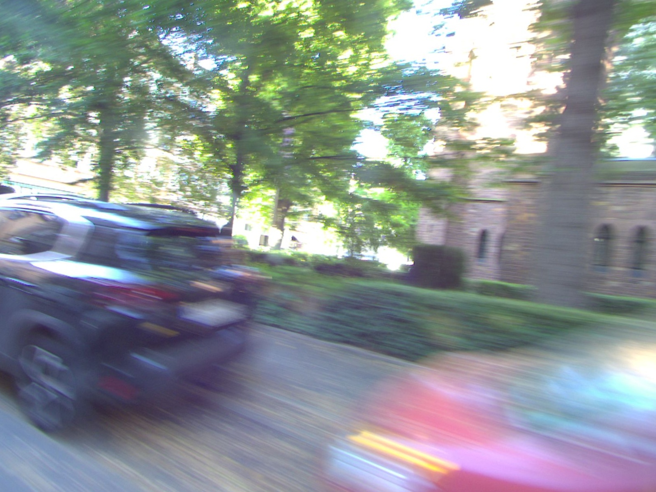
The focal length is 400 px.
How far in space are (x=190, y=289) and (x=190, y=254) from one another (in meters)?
0.34

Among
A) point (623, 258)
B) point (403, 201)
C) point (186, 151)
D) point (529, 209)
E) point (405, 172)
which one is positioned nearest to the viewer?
point (405, 172)

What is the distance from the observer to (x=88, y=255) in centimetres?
285

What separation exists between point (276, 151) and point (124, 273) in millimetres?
3896

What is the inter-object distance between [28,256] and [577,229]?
633 cm

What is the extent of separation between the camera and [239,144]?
6660mm

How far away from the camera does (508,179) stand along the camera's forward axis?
6857mm

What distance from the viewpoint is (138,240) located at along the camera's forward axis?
2968mm

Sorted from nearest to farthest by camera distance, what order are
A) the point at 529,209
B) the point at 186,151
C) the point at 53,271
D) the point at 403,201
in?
the point at 53,271
the point at 403,201
the point at 529,209
the point at 186,151

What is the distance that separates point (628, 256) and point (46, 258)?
1698 centimetres

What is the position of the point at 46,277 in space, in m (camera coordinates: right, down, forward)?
(-2.04, 0.22, 2.90)

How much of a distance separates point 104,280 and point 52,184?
105ft

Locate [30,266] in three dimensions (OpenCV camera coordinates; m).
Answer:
(-2.28, 0.15, 3.07)

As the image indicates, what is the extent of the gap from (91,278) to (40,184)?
31758 millimetres

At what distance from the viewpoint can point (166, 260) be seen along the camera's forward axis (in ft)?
10.0

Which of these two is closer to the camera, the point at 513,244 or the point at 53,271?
the point at 53,271

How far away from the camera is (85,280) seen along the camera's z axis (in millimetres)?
2782

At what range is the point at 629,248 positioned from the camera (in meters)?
14.3

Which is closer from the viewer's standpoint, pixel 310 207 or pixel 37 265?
pixel 37 265

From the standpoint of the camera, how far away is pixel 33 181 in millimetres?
27838

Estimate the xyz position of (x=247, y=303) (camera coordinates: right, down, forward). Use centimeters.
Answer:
(-74, 51, 371)

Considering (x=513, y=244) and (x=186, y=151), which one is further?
(x=186, y=151)

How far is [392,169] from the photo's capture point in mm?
8359
